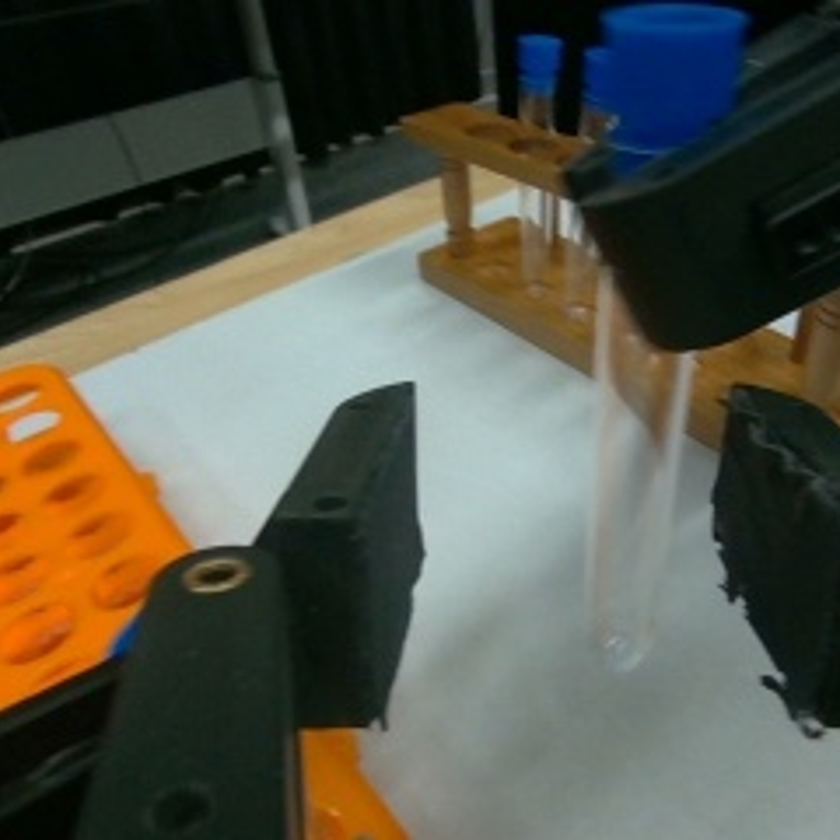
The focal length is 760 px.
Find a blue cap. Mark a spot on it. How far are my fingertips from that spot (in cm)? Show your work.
Where the fingertips would meet: at (568, 434), depth ≈ 11.2 cm
Blue cap: at (673, 43), depth ≈ 8.5 cm
Ahead = object depth - fingertip depth = 8.5 - 11.2 = -2.7 cm
Right of the fingertips ≈ 1.0 cm
Down from the fingertips ≈ -4.4 cm
Total distance = sqrt(ahead^2 + right^2 + down^2) = sqrt((-2.7)^2 + 1.0^2 + (-4.4)^2) = 5.3 cm
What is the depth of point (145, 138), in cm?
158.0
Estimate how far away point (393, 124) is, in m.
2.441
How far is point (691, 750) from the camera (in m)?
0.203
